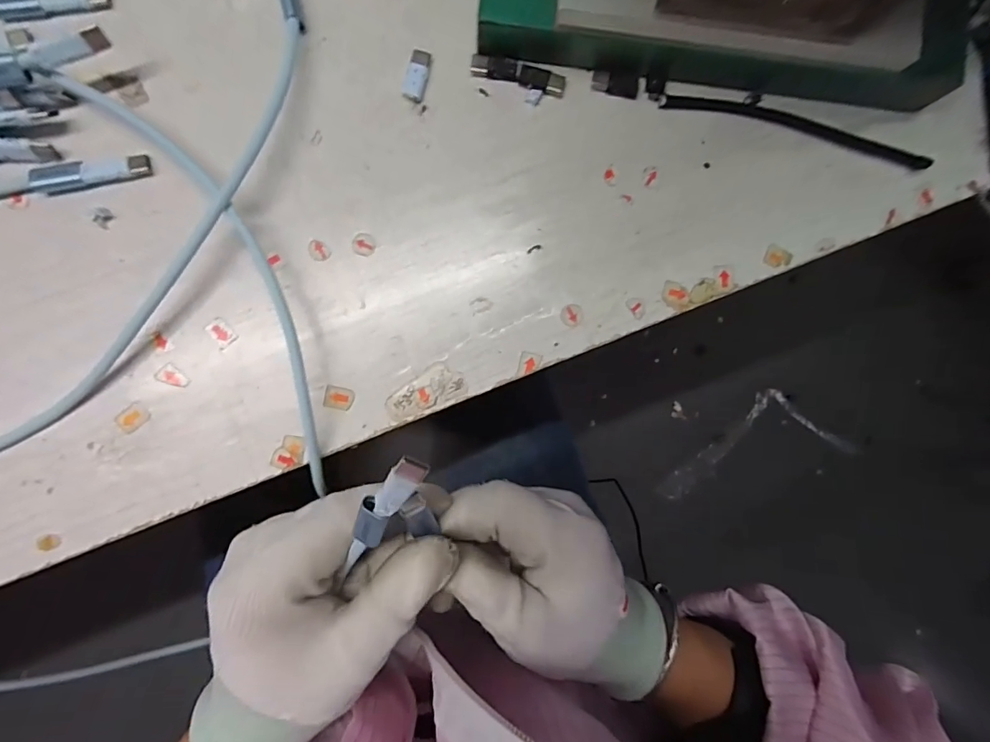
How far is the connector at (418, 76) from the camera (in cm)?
19.9
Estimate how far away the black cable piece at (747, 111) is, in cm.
20.7
